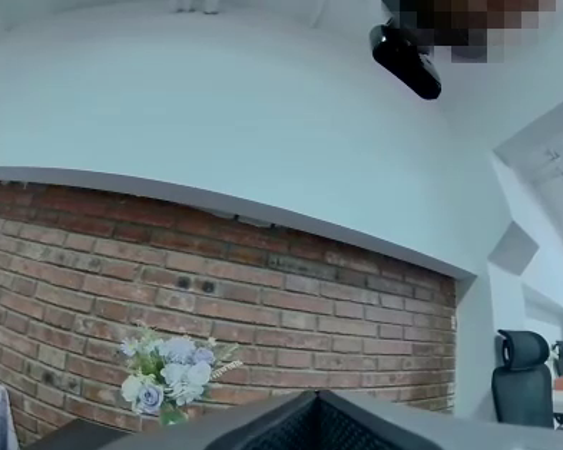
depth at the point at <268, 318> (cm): 57.1
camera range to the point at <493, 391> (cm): 33.8
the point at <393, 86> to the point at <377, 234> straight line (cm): 111.5
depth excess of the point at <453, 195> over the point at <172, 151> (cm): 27.8
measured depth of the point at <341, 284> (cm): 66.9
